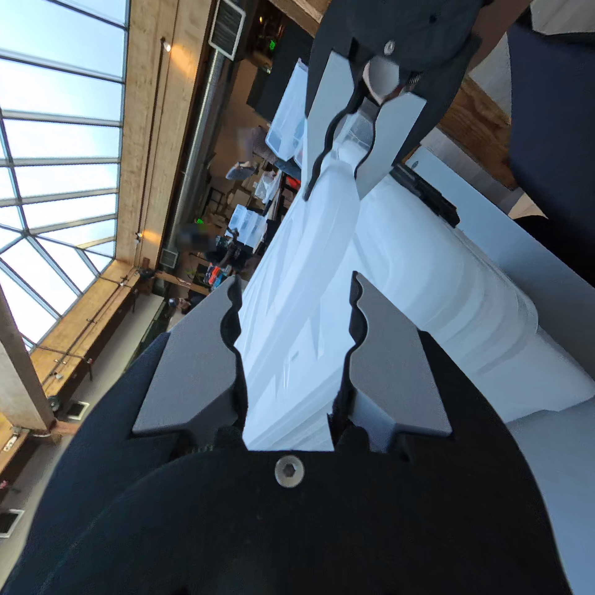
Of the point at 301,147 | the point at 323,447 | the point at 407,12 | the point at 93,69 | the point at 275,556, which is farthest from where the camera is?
the point at 93,69

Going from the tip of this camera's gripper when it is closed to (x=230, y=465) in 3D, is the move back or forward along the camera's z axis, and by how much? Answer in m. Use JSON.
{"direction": "back", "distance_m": 0.102}

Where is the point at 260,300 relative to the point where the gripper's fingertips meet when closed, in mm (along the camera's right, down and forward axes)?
(-48, 19, 174)

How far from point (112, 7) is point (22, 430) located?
7.659 meters

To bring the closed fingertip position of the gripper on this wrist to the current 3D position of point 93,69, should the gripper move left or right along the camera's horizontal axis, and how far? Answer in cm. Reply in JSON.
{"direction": "left", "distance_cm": 364.7}

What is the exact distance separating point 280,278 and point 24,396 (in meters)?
5.429

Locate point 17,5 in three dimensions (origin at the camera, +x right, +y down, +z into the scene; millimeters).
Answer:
(-3777, -3944, 3368)

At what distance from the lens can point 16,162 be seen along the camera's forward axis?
4.511 meters

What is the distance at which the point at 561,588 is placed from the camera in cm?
4.0

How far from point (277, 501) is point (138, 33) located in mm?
6877

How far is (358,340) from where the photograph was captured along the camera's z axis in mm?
106

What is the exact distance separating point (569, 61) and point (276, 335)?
0.582m

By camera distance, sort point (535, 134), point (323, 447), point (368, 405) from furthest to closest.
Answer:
point (535, 134) → point (323, 447) → point (368, 405)

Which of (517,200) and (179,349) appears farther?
(517,200)

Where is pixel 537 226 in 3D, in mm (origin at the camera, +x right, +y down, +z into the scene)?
(622, -182, 646)

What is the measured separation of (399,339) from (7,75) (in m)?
6.636

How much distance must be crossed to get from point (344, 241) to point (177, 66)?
21.452 ft

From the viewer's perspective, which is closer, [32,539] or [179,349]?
[32,539]

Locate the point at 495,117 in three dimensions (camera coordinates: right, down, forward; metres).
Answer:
(0.880, -0.800, 1.112)

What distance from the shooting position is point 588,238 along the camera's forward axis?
1.525ft

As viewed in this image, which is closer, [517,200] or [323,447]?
[323,447]

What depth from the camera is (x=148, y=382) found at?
0.239 feet

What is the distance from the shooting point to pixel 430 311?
0.162 meters

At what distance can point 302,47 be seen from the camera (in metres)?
4.872

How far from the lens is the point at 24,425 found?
15.507ft

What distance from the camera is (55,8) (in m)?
3.634

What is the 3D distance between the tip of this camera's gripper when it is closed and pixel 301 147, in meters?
1.374
